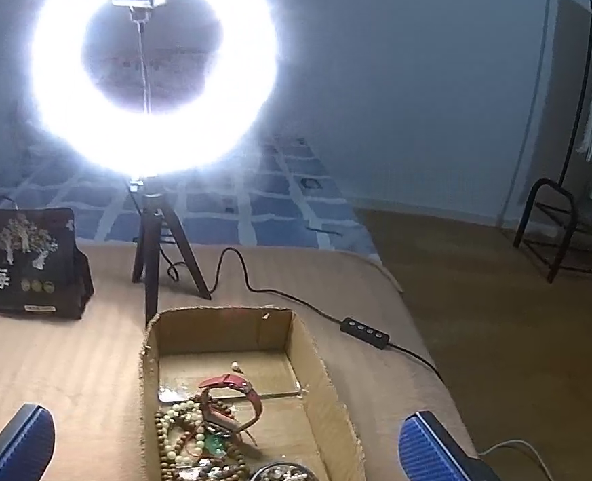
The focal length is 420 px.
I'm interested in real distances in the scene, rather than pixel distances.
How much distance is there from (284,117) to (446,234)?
35.45 inches

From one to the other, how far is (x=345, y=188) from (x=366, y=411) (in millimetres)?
1564

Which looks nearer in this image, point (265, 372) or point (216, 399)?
point (216, 399)

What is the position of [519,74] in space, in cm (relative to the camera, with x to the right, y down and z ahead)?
(113.8, -83.7, 174.8)

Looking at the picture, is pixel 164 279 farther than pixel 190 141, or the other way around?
pixel 164 279

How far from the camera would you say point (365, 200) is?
1.977 metres

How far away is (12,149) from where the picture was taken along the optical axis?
108.6 cm

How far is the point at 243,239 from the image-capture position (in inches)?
31.23

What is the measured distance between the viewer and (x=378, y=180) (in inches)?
76.39

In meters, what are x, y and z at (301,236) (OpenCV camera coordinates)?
(0.011, -0.008, 0.841)

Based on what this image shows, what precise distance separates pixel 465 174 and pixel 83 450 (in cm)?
203.0

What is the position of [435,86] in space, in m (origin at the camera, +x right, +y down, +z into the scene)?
(0.658, -0.707, 1.756)

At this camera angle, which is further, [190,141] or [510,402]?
[510,402]

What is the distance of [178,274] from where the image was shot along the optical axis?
627mm

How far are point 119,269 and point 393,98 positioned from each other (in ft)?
4.985

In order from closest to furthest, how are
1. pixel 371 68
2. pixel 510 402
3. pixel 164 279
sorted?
pixel 164 279, pixel 510 402, pixel 371 68

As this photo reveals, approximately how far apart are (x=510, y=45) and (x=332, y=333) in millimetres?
1862

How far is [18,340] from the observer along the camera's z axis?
0.433 meters

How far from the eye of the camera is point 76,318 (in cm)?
49.3

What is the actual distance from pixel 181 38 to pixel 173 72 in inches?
12.05

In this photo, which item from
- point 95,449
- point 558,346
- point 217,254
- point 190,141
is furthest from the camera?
point 558,346

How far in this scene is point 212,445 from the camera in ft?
1.141

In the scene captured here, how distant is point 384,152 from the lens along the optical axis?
188.2cm
